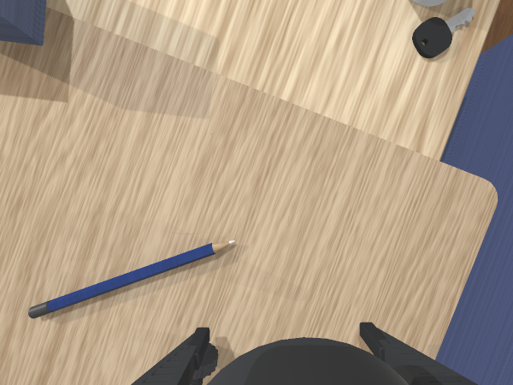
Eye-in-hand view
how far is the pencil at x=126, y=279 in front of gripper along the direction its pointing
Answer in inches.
0.5
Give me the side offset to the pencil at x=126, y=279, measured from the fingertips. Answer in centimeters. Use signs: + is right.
-9.2
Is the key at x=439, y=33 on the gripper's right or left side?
right
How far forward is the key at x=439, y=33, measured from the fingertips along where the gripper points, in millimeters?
21
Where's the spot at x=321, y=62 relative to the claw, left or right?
right
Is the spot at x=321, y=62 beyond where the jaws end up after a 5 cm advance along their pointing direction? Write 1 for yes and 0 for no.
0
